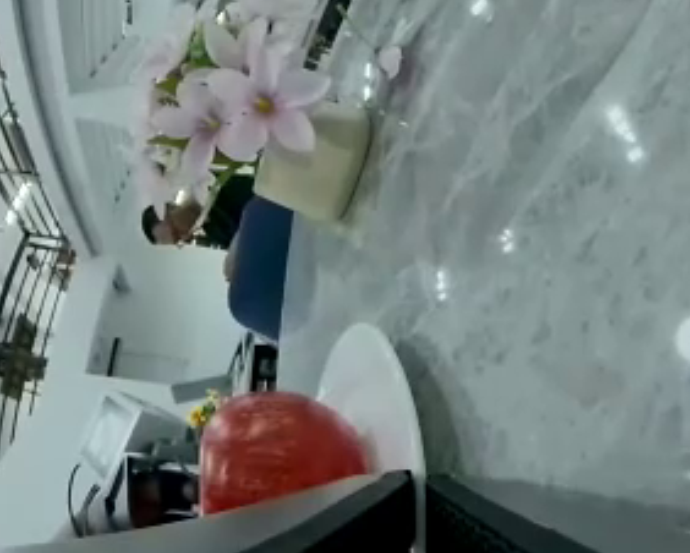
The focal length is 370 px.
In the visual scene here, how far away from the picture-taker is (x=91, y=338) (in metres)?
3.78

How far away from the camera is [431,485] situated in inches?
3.60

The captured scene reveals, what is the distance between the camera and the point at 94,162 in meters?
3.22

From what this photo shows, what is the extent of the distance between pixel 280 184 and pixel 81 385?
310.2 cm

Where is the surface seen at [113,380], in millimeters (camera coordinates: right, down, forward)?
(-1770, 754, 2612)

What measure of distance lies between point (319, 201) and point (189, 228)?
140.1 centimetres

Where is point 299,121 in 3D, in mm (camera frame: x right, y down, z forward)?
(-31, -100, 233)

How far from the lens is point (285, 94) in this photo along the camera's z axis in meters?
0.23

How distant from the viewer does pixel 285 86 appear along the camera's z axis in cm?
22.7

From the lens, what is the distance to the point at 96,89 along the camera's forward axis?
2.57 m

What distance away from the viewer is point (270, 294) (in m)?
0.68

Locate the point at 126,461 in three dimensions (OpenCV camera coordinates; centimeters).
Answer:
(-15.4, 12.2, 22.6)

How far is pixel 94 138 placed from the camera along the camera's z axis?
3039mm

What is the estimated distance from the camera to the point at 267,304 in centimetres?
67.9
